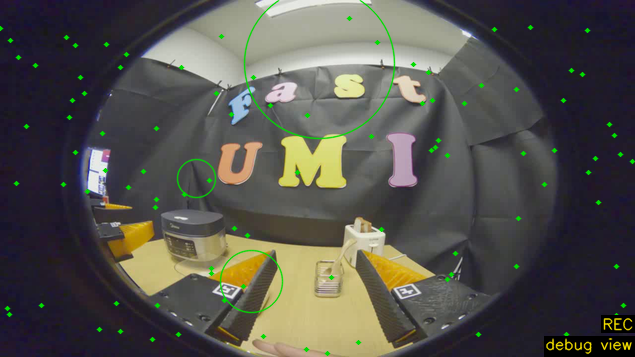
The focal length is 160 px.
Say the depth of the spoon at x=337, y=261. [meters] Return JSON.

{"result_m": 0.404}

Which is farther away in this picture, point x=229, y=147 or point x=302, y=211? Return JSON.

{"result": "point x=229, y=147"}

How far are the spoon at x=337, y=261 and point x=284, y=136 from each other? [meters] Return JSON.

{"result_m": 0.764}

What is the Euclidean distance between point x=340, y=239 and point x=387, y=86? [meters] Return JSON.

{"result_m": 1.050}

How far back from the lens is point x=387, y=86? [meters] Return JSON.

{"result_m": 0.721}

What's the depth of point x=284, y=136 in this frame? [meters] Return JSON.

{"result_m": 0.857}

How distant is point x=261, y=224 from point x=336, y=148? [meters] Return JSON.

{"result_m": 0.594}

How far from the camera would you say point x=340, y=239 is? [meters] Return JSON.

{"result_m": 0.777}

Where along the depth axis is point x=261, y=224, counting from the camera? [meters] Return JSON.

{"result_m": 0.833}

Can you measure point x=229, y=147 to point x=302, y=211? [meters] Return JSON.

{"result_m": 0.682}

